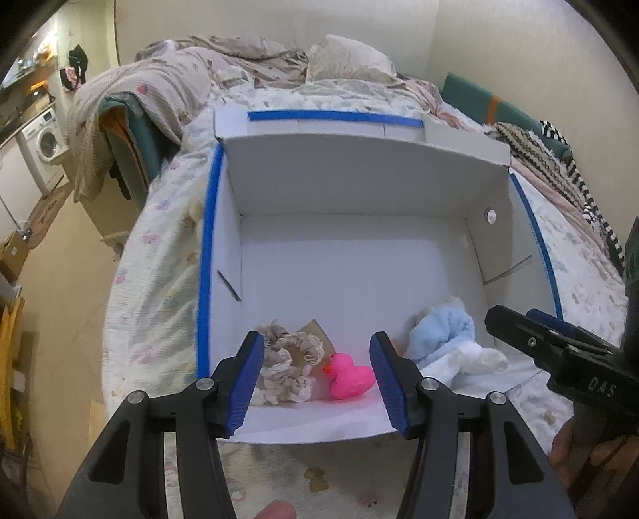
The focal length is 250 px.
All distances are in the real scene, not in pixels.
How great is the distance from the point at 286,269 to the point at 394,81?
43.06 inches

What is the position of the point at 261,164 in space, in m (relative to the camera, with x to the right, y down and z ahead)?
(-0.053, -0.103, 0.215)

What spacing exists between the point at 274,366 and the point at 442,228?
0.933 feet

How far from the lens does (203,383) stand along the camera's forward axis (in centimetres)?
7.5

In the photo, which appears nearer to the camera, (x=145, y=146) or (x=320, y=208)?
(x=320, y=208)

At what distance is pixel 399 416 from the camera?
71mm

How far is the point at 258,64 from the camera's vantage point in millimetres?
936

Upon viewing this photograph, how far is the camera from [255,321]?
0.820 feet

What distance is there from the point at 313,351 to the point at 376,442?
117mm

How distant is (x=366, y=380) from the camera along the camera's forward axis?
204 millimetres

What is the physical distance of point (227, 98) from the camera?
67.1cm

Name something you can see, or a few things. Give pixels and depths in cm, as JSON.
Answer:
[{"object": "boxed pink duck", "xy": [352, 377], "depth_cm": 20.3}]

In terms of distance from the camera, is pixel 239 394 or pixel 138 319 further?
pixel 138 319

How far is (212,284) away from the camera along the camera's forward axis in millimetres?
152

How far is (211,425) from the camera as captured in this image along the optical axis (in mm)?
62

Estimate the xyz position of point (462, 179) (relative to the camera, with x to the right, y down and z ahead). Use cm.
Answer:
(17.7, -11.3, 24.6)

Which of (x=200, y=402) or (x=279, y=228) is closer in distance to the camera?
(x=200, y=402)

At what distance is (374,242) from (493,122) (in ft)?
4.13
